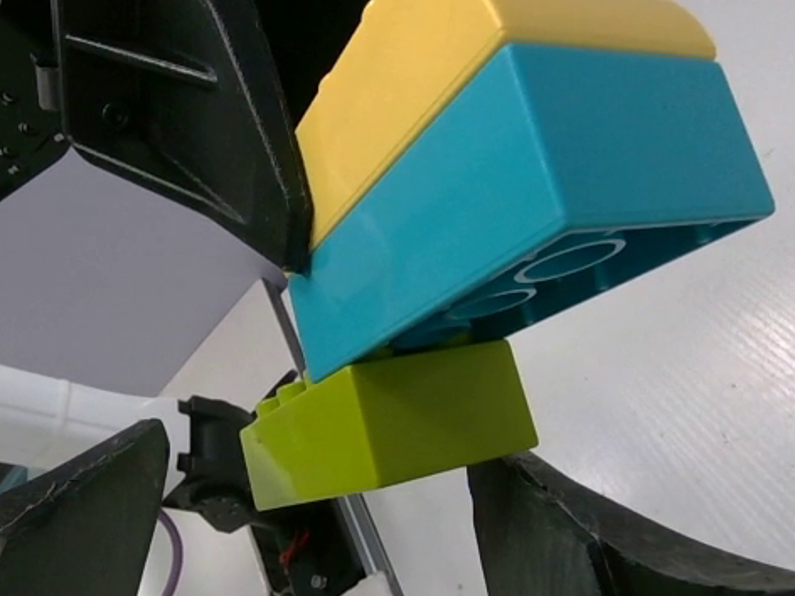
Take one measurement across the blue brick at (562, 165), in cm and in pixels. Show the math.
Physical size: about 6.8 cm
Edges: (292, 290), (728, 89)
Size in the image = sqrt((728 - 292)^2 + (290 - 89)^2) = 480 px
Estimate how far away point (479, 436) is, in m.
0.106
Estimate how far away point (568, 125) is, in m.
0.062
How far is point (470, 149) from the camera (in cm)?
6.8
